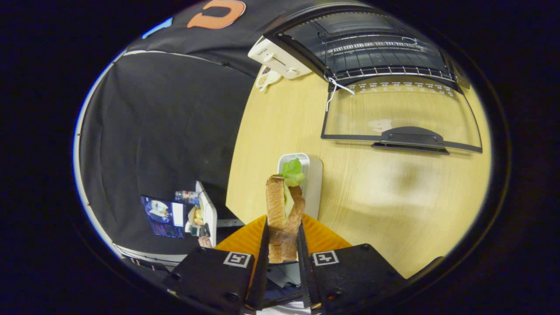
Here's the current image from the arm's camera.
nearer of the spot at column 229, row 102 and the spot at column 226, row 176 ... the spot at column 229, row 102
spatial distance the spot at column 365, row 197 to the small white rectangular tray near column 313, row 175 ... 10 centimeters
